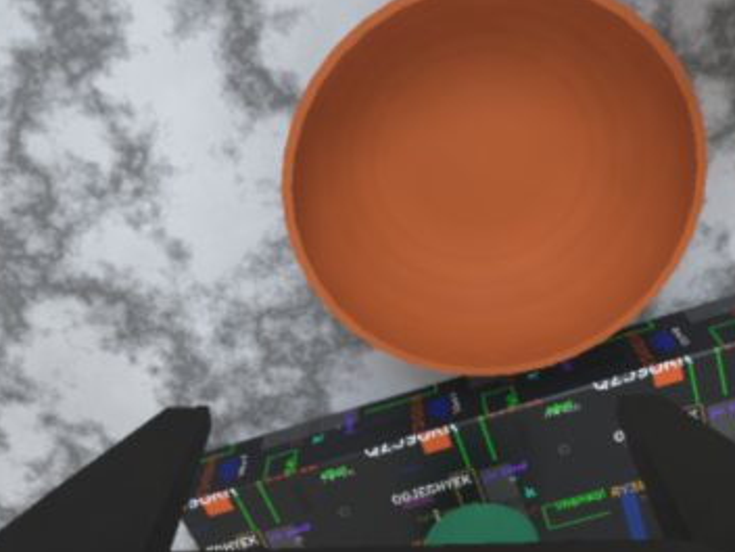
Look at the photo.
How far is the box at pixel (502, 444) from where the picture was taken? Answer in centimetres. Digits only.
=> 28.1
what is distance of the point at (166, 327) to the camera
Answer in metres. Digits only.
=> 0.296
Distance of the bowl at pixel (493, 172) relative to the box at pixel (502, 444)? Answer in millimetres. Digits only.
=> 97
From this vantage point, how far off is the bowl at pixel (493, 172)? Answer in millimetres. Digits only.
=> 264
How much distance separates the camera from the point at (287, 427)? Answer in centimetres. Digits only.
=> 31.4
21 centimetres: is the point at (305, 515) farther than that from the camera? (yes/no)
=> yes
